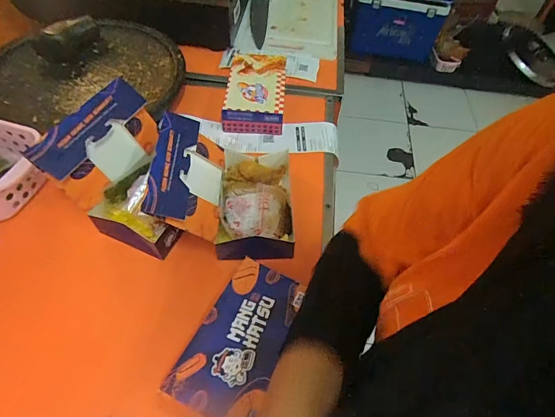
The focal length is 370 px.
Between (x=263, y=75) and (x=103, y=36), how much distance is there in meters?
0.350

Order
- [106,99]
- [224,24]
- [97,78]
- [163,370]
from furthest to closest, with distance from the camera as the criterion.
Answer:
[224,24] > [97,78] > [106,99] > [163,370]

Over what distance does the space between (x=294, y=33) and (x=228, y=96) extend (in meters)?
0.372

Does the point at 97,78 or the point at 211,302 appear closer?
the point at 211,302

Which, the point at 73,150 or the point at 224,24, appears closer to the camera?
the point at 73,150

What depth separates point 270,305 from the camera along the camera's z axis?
1.491ft

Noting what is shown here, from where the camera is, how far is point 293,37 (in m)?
0.903

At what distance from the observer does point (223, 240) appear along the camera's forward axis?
514mm

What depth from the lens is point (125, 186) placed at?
1.816 ft

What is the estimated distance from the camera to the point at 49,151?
1.582ft

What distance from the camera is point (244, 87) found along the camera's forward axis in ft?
2.243

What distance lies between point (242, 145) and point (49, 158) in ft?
0.975

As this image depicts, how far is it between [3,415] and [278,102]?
573 millimetres

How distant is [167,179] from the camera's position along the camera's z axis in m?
0.476

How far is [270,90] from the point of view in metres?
0.685

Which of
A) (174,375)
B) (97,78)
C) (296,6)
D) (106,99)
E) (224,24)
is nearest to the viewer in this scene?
(174,375)

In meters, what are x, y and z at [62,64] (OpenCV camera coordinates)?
(-0.416, -0.281, 0.728)

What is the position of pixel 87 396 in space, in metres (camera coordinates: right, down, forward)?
(-0.235, 0.232, 0.488)

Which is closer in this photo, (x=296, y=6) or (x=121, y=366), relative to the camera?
(x=121, y=366)

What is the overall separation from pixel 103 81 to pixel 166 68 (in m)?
0.124

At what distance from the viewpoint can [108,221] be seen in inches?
21.29

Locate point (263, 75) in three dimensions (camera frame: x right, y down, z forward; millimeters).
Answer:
(-27, -261, 710)

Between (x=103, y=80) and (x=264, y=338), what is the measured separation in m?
0.597
